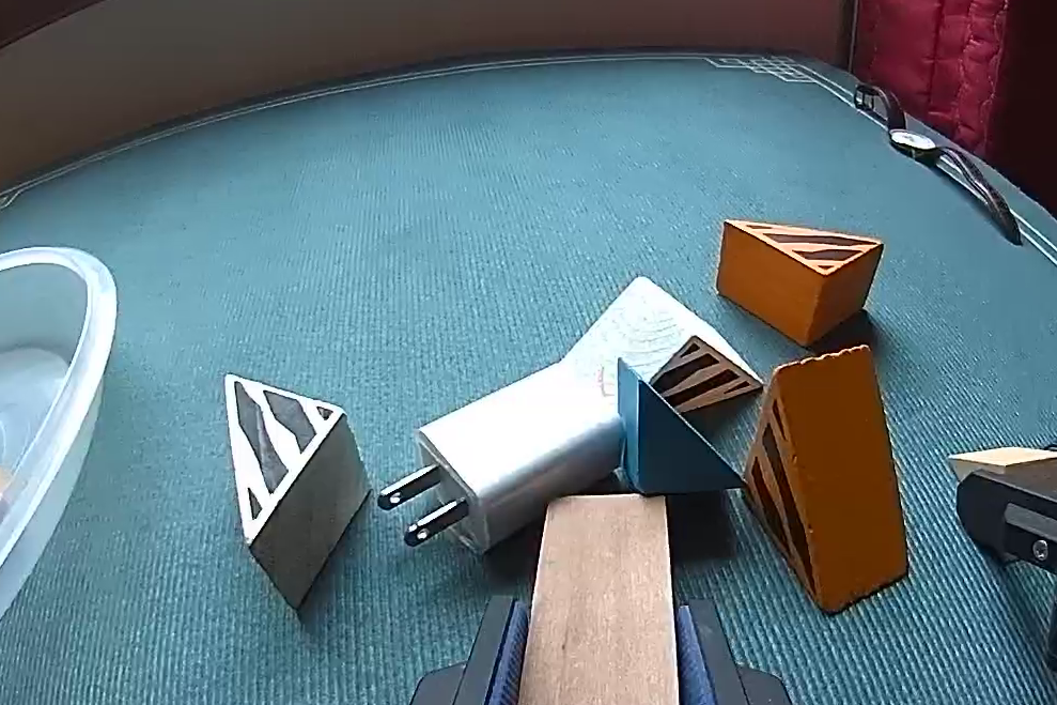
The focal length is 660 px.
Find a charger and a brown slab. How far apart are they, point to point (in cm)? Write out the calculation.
Charger: at (517, 454), depth: about 14.5 cm
Brown slab: at (602, 619), depth: about 11.8 cm
Difference in the image plane: about 3.5 cm
Depth difference = 14.5 - 11.8 = 2.7 cm
Total distance = sqrt(difference in the image plane^2 + depth difference^2) = sqrt(3.5^2 + 2.7^2) = 4.4 cm
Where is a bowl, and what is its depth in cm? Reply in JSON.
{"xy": [93, 349], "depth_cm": 15.1}
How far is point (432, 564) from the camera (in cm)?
15.0
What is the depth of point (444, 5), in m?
0.421
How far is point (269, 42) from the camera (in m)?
0.397
